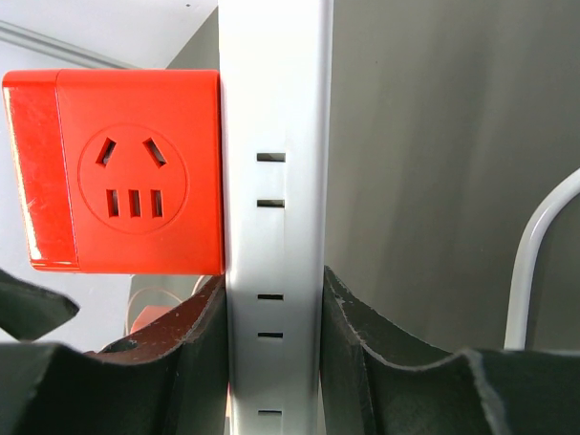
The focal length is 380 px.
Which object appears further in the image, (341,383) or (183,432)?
(341,383)

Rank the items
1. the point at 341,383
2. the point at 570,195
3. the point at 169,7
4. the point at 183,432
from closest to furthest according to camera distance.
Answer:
the point at 183,432 → the point at 341,383 → the point at 570,195 → the point at 169,7

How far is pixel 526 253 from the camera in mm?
155

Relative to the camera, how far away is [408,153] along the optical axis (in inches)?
8.74

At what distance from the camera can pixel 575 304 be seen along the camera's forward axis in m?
0.141

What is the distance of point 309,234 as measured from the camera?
4.27 inches

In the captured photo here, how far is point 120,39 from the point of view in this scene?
0.747 metres

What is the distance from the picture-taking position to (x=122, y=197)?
0.106m

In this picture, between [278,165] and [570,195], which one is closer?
[278,165]

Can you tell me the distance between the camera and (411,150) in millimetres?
220

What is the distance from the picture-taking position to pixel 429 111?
21.3 cm

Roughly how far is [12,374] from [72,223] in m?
0.088

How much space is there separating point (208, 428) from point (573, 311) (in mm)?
139

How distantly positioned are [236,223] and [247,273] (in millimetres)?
16

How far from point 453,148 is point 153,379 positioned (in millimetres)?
189

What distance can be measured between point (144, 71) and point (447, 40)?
0.178 metres

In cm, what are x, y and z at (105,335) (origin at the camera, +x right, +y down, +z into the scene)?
(-43.8, 27.9, 87.3)

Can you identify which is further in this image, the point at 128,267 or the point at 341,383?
the point at 128,267

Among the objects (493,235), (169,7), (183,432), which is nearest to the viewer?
(183,432)

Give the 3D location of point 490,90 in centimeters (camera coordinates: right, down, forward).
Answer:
(9.9, -6.2, 18.4)

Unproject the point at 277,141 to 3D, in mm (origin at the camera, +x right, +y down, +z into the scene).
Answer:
(-3, -20, 102)

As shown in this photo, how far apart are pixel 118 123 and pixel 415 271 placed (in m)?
0.165

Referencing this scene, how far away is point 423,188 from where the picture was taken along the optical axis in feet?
0.685
